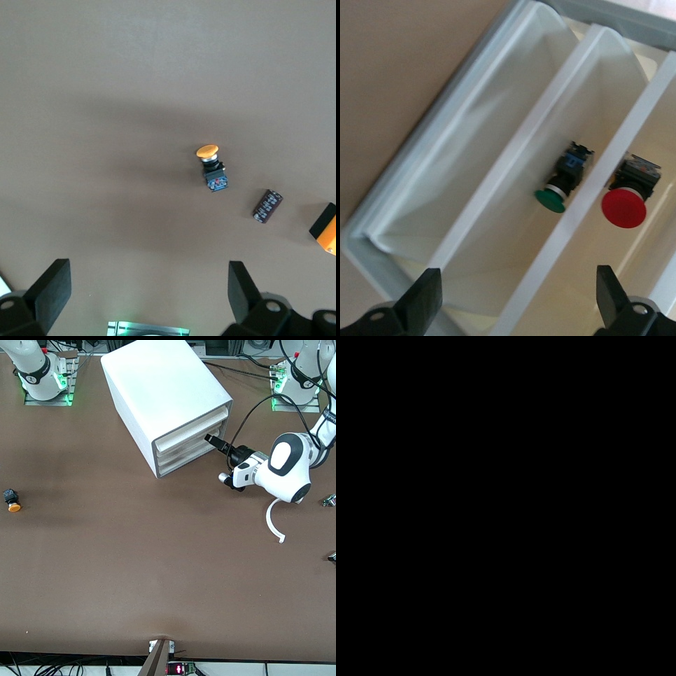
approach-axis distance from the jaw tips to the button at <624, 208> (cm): 8.3
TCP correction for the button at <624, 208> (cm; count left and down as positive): [-8.9, -2.1]
